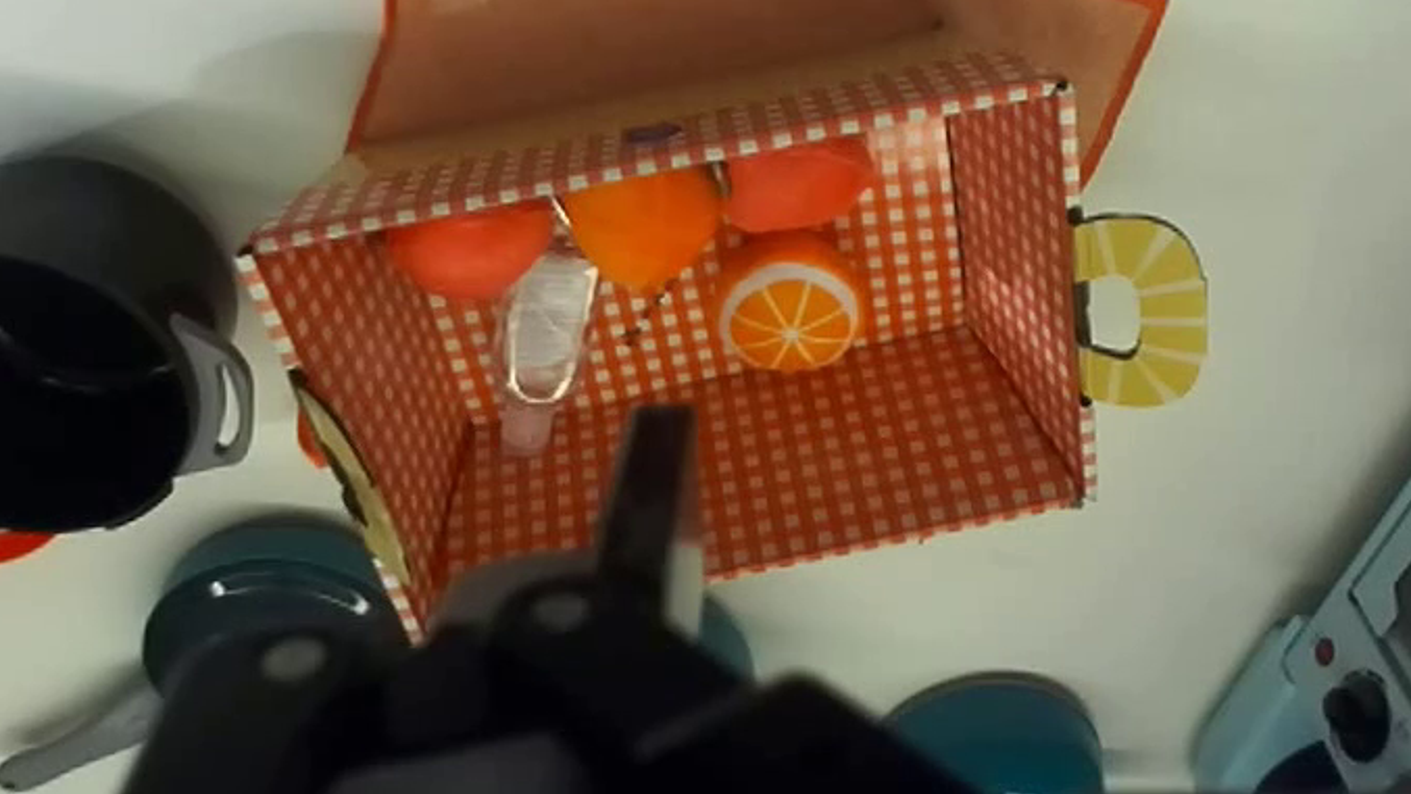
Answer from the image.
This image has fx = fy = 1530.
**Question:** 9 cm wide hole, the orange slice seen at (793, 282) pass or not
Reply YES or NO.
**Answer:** YES

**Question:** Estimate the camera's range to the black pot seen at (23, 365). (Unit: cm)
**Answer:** 57.9 cm

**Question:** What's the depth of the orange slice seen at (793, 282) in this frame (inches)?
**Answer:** 22.0 in

